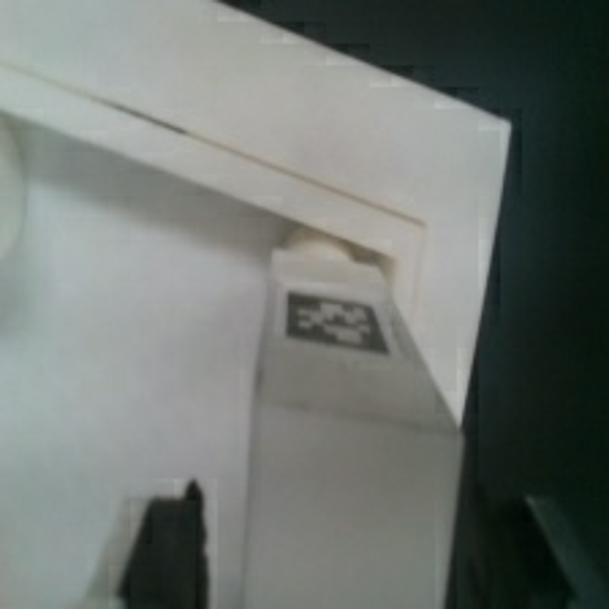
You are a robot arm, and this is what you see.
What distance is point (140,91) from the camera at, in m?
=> approx. 0.117 metres
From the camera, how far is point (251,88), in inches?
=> approx. 4.6 inches
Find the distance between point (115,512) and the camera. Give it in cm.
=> approx. 16.2 centimetres
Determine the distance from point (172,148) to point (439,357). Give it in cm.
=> approx. 8.5 centimetres
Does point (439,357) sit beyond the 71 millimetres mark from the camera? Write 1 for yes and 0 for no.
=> 1
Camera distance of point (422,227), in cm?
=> approx. 12.6 centimetres
